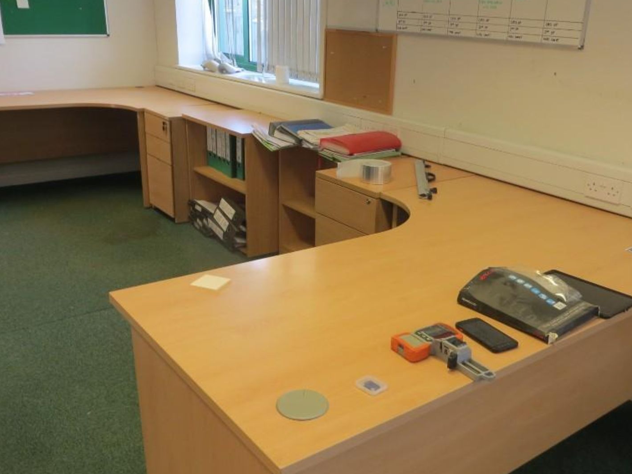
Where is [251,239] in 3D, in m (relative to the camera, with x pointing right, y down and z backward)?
(-0.37, 0.02, -3.70)

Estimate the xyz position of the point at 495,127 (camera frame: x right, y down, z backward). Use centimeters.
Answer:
(76, -46, -270)

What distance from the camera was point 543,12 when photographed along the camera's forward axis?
239 cm

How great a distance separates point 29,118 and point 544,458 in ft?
14.5

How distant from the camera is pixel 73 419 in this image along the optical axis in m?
2.29

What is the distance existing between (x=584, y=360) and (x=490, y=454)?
38 centimetres

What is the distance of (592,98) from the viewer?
90.6 inches

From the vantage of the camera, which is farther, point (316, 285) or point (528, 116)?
point (528, 116)

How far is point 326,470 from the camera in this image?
112 centimetres

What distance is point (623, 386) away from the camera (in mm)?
1808

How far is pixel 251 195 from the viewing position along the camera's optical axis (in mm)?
3628

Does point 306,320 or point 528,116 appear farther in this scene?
point 528,116

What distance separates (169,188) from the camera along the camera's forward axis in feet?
14.0

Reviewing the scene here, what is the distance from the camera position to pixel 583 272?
1718mm

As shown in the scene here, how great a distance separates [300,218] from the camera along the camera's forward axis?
3.72 metres

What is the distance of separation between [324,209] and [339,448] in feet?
5.83

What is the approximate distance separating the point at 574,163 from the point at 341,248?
104 centimetres

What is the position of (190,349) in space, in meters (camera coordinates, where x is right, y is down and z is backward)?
(-0.25, 0.23, -1.32)

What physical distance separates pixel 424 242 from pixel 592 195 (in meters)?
0.79

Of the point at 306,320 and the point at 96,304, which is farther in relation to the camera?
the point at 96,304

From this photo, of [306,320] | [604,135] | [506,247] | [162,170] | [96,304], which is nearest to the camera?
[306,320]

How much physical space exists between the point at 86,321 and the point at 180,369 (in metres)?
1.90

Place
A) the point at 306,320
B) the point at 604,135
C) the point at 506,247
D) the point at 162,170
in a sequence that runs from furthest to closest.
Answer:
the point at 162,170, the point at 604,135, the point at 506,247, the point at 306,320
